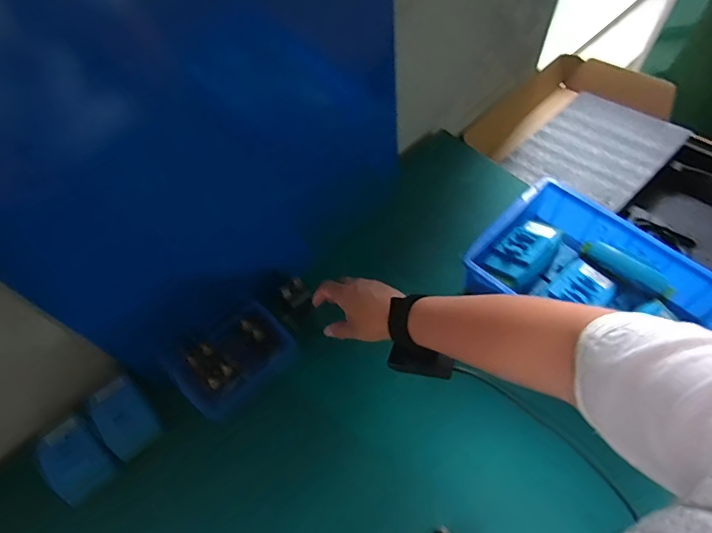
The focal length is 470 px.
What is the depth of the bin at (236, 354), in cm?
59.9
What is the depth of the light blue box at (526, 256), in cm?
63.9
